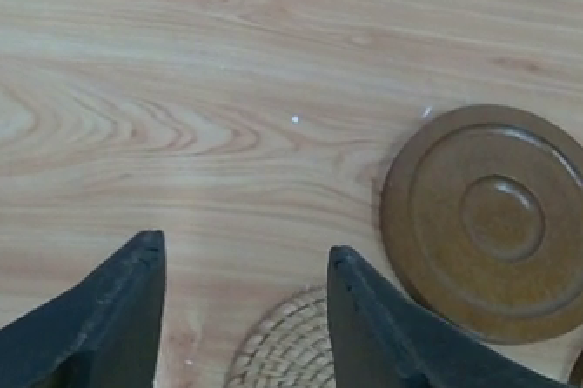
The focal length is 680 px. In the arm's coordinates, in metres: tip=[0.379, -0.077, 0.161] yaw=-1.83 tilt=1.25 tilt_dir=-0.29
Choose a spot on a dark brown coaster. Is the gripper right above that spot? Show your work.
Dark brown coaster: pixel (498, 207)
Spot straight below the gripper: (212, 342)
Error right in the picture ≈ 0.128 m
Error up in the picture ≈ 0.064 m
Picture right, in the arm's axes = (cos(yaw), sin(yaw)) = (cos(-1.83), sin(-1.83)) = (-0.256, -0.967)
Picture up, in the arm's axes = (-sin(yaw), cos(yaw)) = (0.967, -0.256)
Move = error right · picture right + error up · picture up = 0.128 · (-0.256, -0.967) + 0.064 · (0.967, -0.256) = (0.029, -0.140) m
Goal = tip + move = (0.379, -0.077) + (0.029, -0.140) = (0.408, -0.217) m
Distance to move = √(0.029² + (-0.140)²) = 0.143 m
Lined up (within 0.02 m)? 0.143 ≥ 0.02, so no
